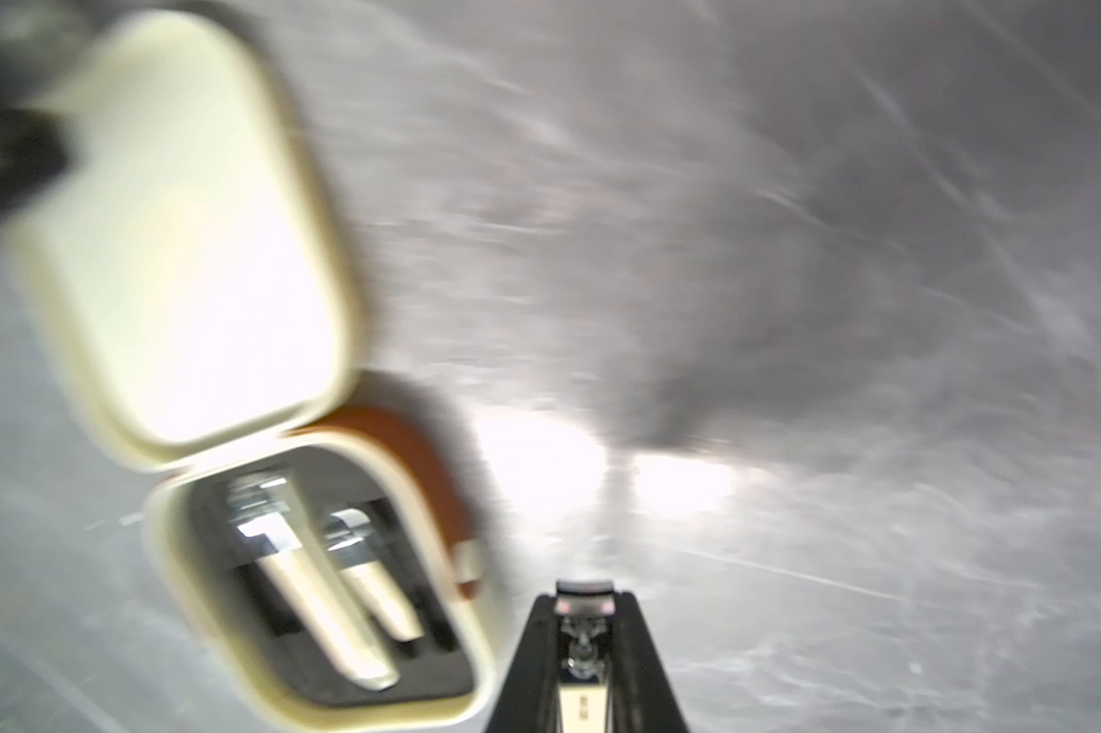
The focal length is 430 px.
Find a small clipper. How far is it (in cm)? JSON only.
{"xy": [266, 501], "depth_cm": 13.7}
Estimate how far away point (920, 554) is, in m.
0.123
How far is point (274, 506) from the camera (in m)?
0.137
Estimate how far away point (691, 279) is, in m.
0.113
